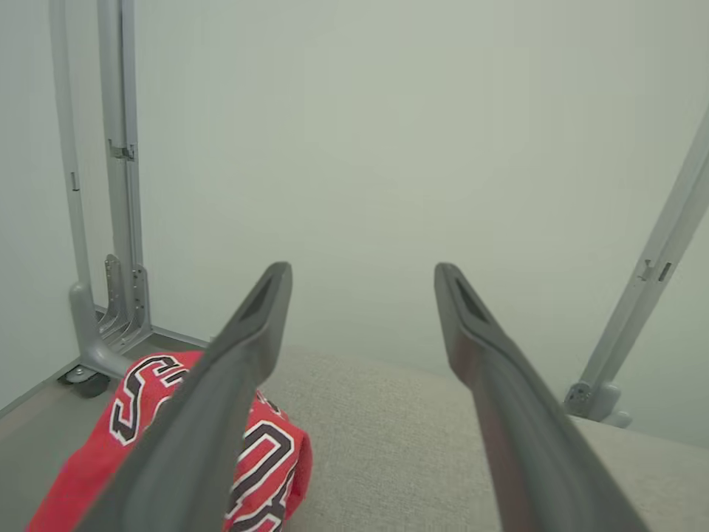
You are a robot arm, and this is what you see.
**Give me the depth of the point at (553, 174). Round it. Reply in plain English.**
Around 57 cm.

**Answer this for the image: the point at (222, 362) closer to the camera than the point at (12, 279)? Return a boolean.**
True

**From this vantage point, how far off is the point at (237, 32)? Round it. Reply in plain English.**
That's 61 cm.

